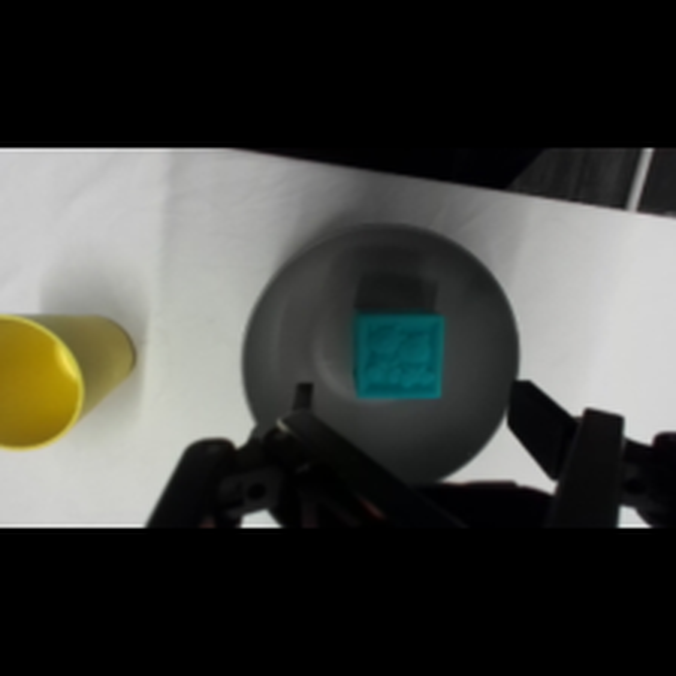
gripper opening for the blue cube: 2 inches
